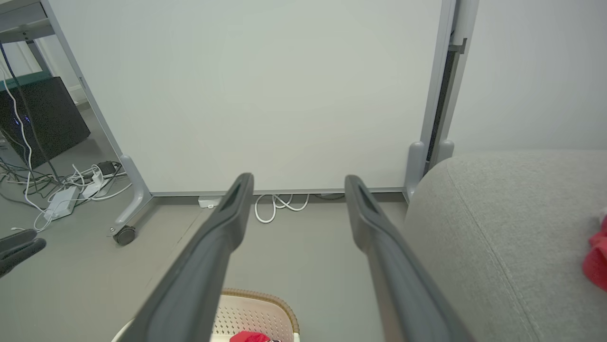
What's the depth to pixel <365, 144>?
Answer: 68.2 centimeters.
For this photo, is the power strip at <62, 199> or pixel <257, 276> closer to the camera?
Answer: Pixel <257, 276>.
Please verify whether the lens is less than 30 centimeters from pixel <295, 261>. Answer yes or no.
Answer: No.
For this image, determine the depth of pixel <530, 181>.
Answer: 29.8 centimeters.
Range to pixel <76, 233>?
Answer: 84.2 centimeters.
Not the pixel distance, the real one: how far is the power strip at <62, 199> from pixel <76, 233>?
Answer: 29.9 centimeters.
